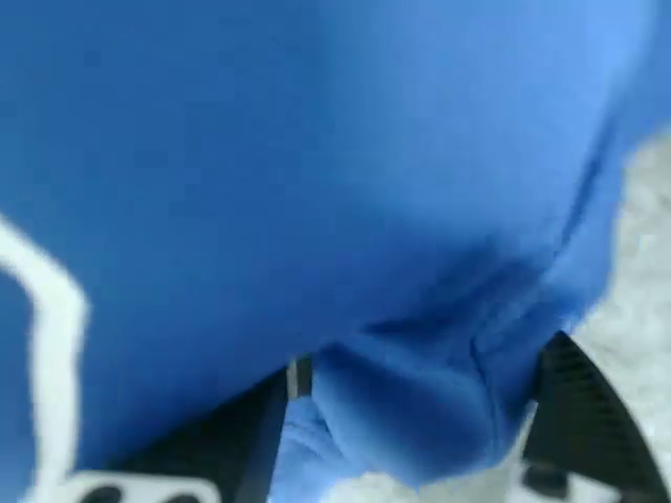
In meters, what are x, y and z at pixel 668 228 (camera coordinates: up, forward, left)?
(0.008, 0.151, -0.106)

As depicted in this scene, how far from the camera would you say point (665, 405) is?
0.19 m

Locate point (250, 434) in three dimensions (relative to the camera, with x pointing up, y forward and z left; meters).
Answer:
(-0.034, 0.089, 0.016)

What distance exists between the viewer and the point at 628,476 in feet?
0.25

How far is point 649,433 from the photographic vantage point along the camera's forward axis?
0.19 metres

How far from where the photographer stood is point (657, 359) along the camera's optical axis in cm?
17.6

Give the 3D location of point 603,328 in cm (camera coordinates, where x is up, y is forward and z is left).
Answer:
(-2.7, 16.7, -9.5)

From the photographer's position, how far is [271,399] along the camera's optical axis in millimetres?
101

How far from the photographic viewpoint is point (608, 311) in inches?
6.46

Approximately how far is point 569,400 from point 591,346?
87 millimetres

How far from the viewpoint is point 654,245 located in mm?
153

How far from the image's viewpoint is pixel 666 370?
179 mm

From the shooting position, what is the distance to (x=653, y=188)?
0.14 meters

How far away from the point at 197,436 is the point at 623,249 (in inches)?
5.49
